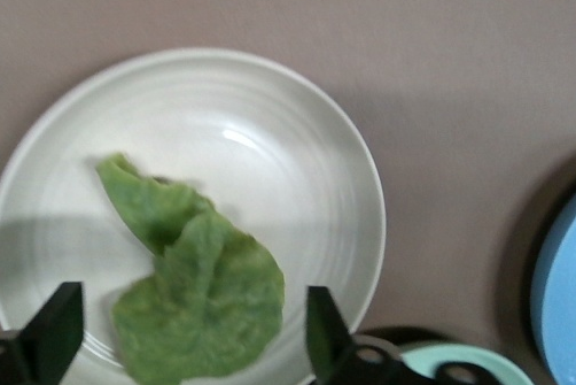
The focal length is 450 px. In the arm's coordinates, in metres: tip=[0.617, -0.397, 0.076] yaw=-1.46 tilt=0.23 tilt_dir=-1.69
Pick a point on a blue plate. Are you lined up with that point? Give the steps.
Blue plate: at (559, 279)
Spot straight below the gripper: (177, 258)
Gap right in the picture ≈ 0.253 m
Gap up in the picture ≈ -0.048 m
Picture right, in the arm's axes = (cos(yaw), sin(yaw)) = (cos(-1.46), sin(-1.46)) = (0.111, -0.994)
Picture up, in the arm's axes = (-sin(yaw), cos(yaw)) = (0.994, 0.111)
Move = gap right × picture right + gap up × picture up = 0.253 × (0.111, -0.994) + (-0.048) × (0.994, 0.111) = (-0.020, -0.257) m
New position = tip + move = (0.617, -0.397) + (-0.020, -0.257) = (0.597, -0.654) m
Length of the move = √((-0.020)² + (-0.257)²) = 0.258 m
Lined up (within 0.02 m)? 0.258 ≥ 0.02, so no
